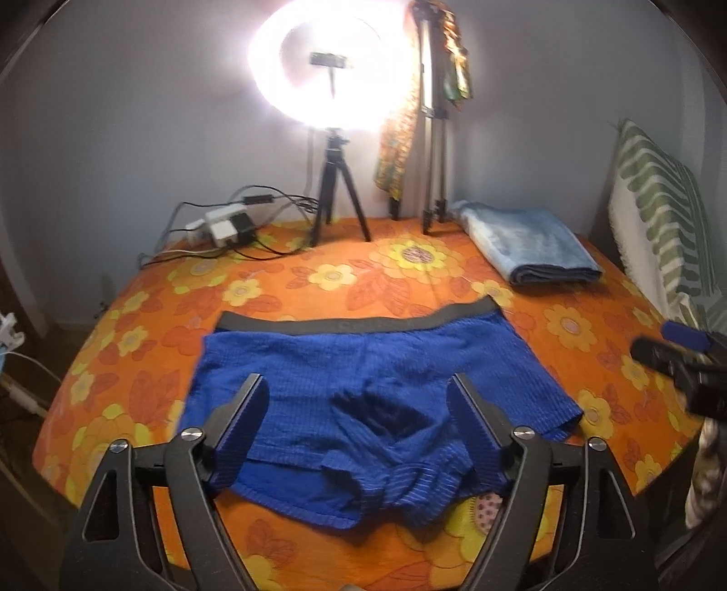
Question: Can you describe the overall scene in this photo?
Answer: A pair of blue shorts with a dark waistband lies spread on a table covered in an orange floral cloth, with black gripper jaws in the foreground. Behind it are a lit lamp, tripods, a tangle of cables and a folded piece of denim. A green and white patterned cushion stands at the right.

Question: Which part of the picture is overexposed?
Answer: The area around the lamp at the top is overexposed.

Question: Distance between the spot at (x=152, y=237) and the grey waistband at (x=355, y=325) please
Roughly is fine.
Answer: 657 mm

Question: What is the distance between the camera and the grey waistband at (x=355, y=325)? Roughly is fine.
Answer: 338 mm

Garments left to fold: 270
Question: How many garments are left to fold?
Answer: 270 garments

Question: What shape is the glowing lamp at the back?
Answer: It is shaped like a ring.

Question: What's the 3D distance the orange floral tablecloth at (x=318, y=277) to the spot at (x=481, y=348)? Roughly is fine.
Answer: 258 mm

